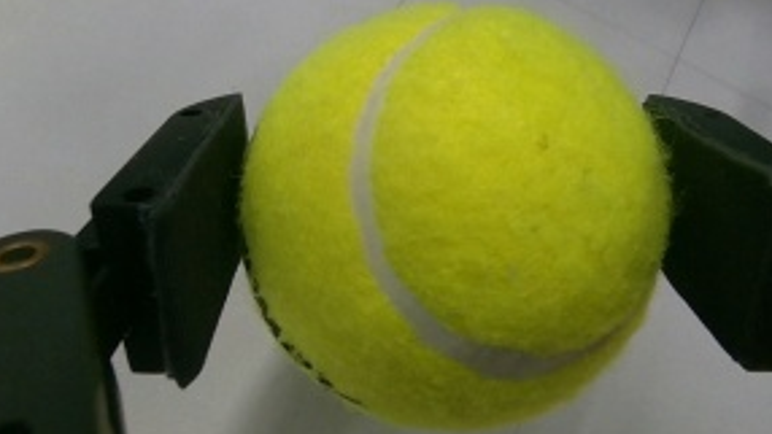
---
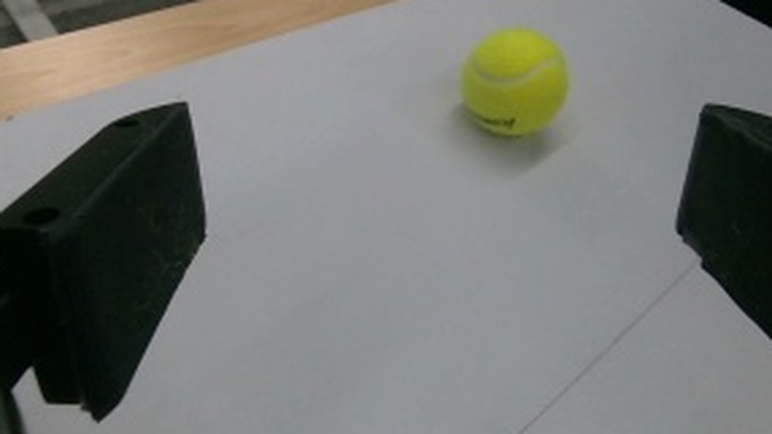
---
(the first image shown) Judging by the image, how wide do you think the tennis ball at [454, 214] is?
54 mm

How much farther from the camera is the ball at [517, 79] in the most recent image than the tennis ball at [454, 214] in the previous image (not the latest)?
278 mm

